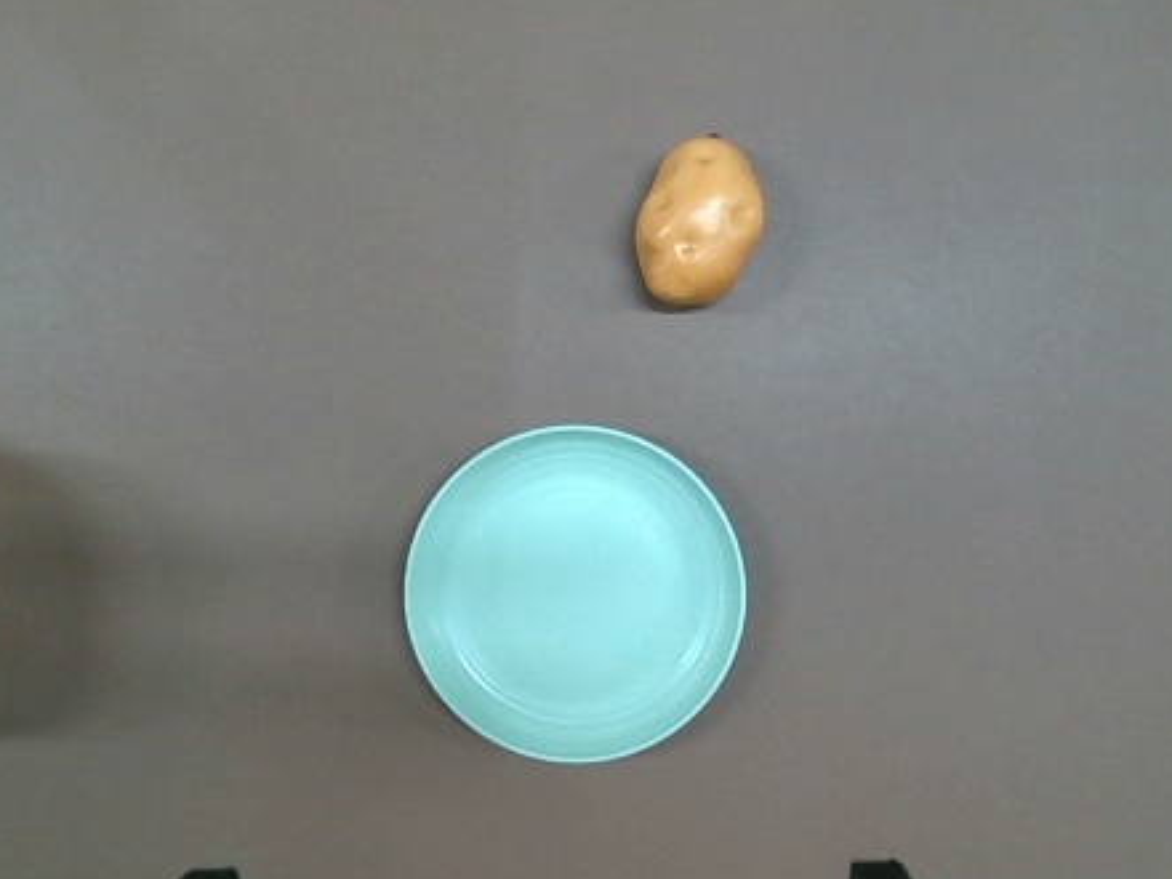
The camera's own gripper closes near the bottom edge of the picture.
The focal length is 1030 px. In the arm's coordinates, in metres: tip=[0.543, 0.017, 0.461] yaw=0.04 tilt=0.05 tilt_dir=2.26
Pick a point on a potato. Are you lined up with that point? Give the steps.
Potato: pixel (701, 214)
Where the gripper would land: (634, 526)
Offset right in the picture ~ 0.041 m
Offset up in the picture ~ 0.171 m
Picture right, in the arm's axes = (cos(yaw), sin(yaw)) = (cos(0.04), sin(0.04)) = (0.999, 0.040)
Picture up, in the arm's axes = (-sin(yaw), cos(yaw)) = (-0.040, 0.999)
Move = offset right * picture right + offset up * picture up = 0.041 * (0.999, 0.040) + 0.171 * (-0.040, 0.999) = (0.034, 0.172) m
New position = tip + move = (0.543, 0.017) + (0.034, 0.172) = (0.577, 0.189) m
Length of the move = sqrt(0.034**2 + 0.172**2) = 0.175 m
Lined up (within 0.02 m)? 0.175 >= 0.02, so no
